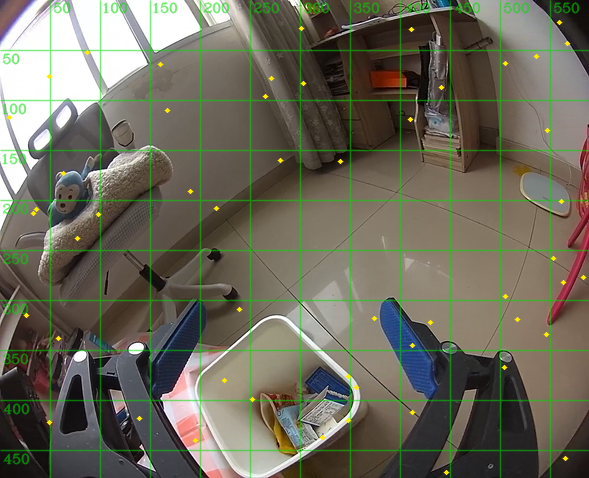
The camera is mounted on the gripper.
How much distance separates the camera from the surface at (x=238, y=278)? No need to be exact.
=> Estimated at 36in.
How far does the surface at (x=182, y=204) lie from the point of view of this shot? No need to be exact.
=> 46in from the camera.
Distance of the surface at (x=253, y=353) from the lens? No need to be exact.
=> Close to 14in.
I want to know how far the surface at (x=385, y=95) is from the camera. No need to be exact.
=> The camera is 41in from the surface at (x=385, y=95).
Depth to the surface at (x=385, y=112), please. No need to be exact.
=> About 46in from the camera.
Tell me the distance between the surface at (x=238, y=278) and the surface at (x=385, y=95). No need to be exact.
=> It comes to 50in.
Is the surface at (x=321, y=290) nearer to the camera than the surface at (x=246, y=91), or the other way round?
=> The surface at (x=321, y=290) is closer to the camera.
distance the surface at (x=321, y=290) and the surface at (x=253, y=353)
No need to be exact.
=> ~15in
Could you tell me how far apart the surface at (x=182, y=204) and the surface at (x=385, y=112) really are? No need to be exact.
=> Approximately 53in.
